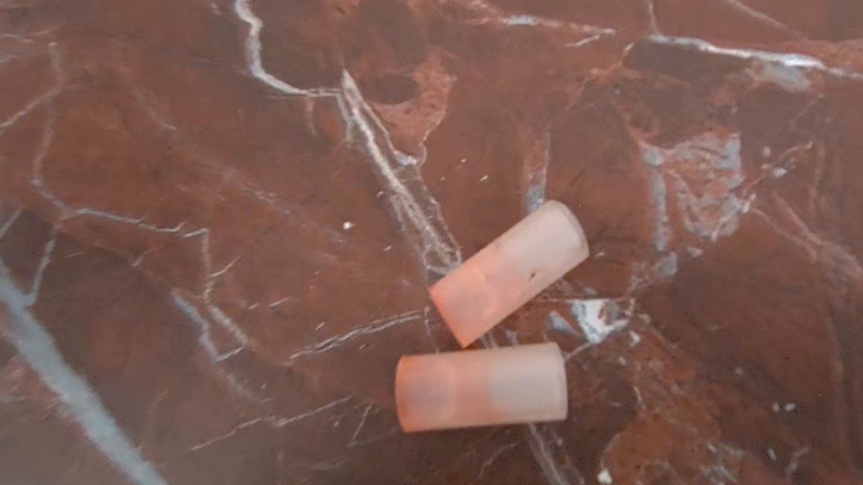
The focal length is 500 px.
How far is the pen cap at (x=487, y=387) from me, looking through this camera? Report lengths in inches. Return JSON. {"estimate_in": 4.2}
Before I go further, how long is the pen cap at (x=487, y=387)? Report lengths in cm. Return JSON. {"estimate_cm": 3.6}
